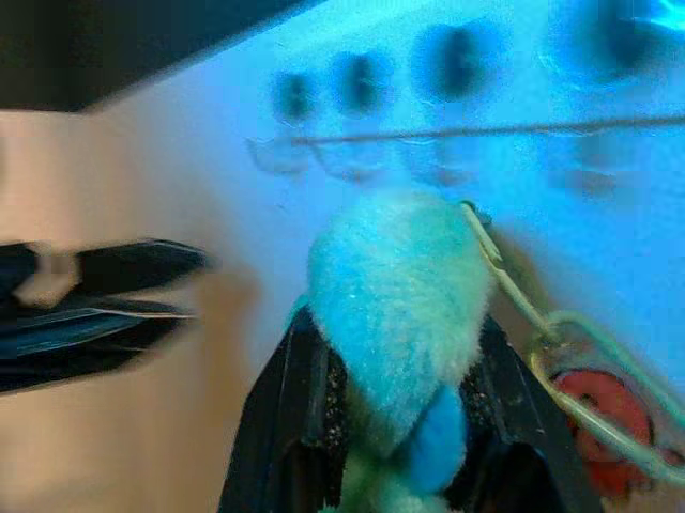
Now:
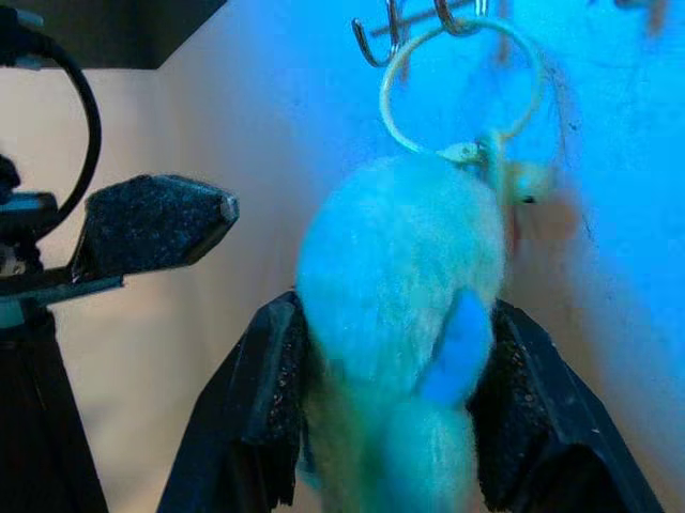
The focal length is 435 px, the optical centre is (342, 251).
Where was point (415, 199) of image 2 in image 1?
moved
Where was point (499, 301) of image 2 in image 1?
on the gripper
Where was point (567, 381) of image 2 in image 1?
on the gripper
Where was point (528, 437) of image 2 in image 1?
on the gripper
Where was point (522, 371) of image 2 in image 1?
on the gripper
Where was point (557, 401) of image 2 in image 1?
on the gripper
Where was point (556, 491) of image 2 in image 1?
on the gripper
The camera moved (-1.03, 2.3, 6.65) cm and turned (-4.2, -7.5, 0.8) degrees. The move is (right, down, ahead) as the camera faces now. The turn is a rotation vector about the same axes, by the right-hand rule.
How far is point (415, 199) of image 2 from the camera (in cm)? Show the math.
In image 1: it moved, so can't triangulate
Depth ≈ 8.5 cm
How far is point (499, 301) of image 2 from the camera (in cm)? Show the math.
In image 1: it moves with the camera, so can't triangulate
Depth ≈ 9.0 cm
